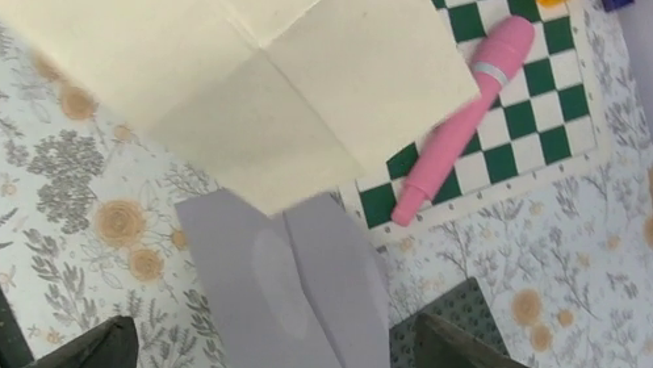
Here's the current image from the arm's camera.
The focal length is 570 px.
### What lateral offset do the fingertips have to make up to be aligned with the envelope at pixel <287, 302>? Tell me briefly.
Just about 0.9 cm right.

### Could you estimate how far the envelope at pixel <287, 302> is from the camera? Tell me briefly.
Roughly 50.2 cm.

